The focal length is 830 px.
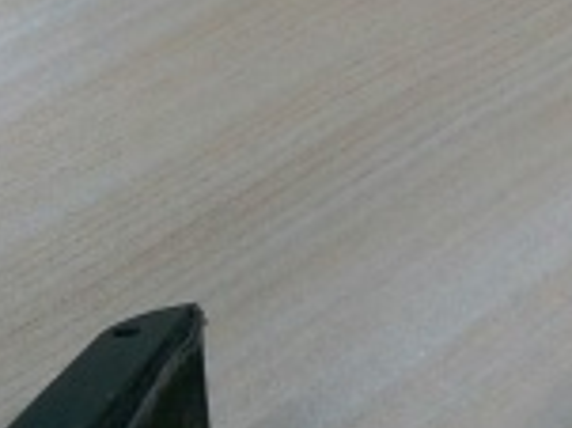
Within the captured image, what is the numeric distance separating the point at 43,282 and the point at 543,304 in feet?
0.26

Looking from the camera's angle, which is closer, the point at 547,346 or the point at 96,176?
the point at 547,346

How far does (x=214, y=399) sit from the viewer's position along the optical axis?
12.2 cm

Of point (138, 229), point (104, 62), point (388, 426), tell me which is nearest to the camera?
point (388, 426)

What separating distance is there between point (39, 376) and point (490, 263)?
0.07 meters

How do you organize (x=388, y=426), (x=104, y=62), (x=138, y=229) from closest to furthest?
1. (x=388, y=426)
2. (x=138, y=229)
3. (x=104, y=62)

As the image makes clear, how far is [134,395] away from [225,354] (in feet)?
0.16

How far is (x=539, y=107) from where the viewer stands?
0.478 ft

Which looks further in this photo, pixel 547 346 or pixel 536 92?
pixel 536 92

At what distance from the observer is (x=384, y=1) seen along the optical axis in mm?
163

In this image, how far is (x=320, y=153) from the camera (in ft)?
0.47

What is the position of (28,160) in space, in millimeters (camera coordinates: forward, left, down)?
(150, 43, -9)

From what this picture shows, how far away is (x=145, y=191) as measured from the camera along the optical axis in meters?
0.14

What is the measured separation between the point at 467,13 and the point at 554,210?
1.86 inches

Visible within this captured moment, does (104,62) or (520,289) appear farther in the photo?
(104,62)

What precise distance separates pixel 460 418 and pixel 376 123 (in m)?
0.06

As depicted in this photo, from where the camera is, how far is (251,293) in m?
0.13

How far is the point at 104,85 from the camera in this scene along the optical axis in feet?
0.52

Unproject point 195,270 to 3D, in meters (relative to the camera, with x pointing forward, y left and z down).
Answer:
(0.135, 0.014, 0.009)

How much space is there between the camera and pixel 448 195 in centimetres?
13.8

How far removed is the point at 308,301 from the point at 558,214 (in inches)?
1.74

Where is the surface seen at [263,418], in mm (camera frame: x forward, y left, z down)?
(120, 3, 30)

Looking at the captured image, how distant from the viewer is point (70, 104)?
0.512 ft
